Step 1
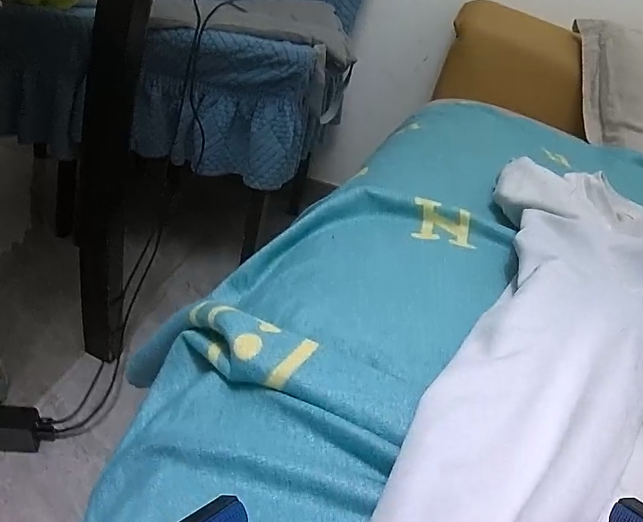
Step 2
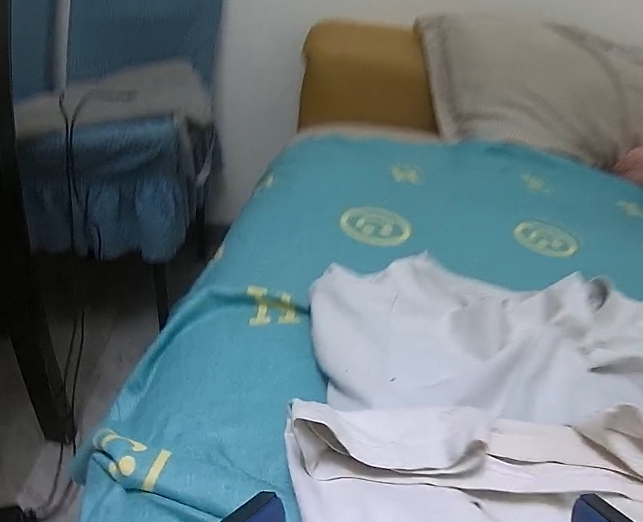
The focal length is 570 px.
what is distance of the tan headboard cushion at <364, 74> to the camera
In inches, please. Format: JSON {"value_in": 40.6}
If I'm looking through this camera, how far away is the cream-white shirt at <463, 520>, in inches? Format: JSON {"value_in": 9.4}
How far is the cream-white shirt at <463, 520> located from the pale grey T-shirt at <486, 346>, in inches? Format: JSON {"value_in": 6.4}
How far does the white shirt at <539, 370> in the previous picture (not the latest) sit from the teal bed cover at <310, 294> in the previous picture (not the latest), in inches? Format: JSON {"value_in": 4.9}
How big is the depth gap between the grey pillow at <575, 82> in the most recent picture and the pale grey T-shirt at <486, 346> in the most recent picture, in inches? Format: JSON {"value_in": 21.4}
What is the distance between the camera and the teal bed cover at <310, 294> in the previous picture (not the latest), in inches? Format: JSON {"value_in": 11.5}
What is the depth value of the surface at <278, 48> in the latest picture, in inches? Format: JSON {"value_in": 46.2}
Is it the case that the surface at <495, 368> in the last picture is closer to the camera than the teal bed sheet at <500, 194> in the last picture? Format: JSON {"value": true}
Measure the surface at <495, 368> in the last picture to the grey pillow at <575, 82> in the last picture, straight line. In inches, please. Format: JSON {"value_in": 31.0}
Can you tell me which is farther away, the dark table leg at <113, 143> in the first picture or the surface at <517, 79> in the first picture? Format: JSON {"value": "surface at <517, 79> in the first picture"}
